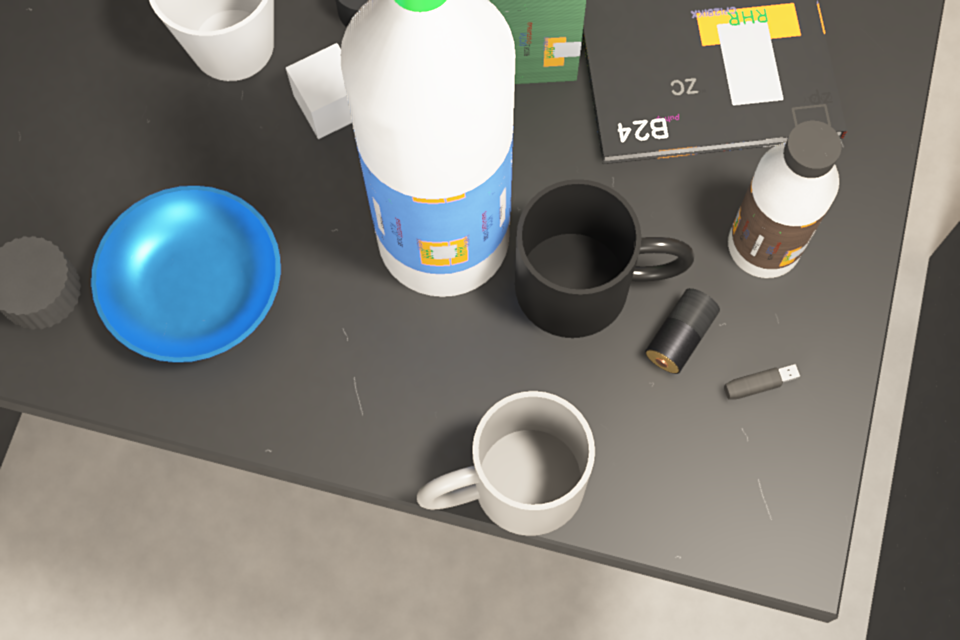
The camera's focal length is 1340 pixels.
### How far back from the lens is the cap seen at <36, 283>? Round it. Say it as you would aloud.
eighty-five centimetres

### How far off is the cube seen at <321, 90> from whoever took this picture? Round it. Say it as you would aloud.
eighty-nine centimetres

### What's the depth to the point at <434, 15>? Round it. Say it as you would aloud.
sixty-one centimetres

